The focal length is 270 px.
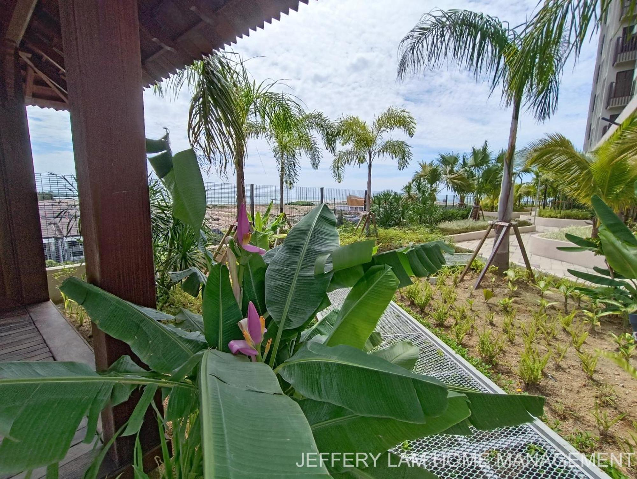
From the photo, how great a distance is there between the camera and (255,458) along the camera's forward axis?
43 cm

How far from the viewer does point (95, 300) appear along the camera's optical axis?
933mm

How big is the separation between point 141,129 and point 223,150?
1731 millimetres

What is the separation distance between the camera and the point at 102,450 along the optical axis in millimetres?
694

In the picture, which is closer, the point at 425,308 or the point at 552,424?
the point at 552,424

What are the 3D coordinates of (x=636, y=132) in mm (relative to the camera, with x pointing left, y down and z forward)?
(-4004, -1349, 3459)

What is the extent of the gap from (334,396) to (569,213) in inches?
709

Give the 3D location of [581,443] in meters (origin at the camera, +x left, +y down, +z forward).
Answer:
(-1.46, 1.13, 1.53)

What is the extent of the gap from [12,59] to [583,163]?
659 centimetres

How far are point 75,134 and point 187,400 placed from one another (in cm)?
98

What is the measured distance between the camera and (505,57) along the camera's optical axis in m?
4.21

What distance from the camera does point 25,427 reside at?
0.56 metres

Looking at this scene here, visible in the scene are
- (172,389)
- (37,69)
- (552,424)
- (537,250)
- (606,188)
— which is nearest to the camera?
(172,389)

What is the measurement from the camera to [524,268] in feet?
17.3

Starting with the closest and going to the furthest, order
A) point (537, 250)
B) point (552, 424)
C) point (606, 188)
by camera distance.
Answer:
1. point (552, 424)
2. point (606, 188)
3. point (537, 250)

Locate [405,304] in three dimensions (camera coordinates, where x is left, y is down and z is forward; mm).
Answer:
(-1176, 885, 3719)

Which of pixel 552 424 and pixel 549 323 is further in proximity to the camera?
pixel 549 323

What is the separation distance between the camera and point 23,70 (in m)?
2.52

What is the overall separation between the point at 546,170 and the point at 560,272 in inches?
87.6

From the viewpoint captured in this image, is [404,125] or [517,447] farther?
[404,125]

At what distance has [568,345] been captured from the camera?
2332 mm

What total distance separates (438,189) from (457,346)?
12.2 meters

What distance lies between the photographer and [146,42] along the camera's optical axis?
6.02 feet
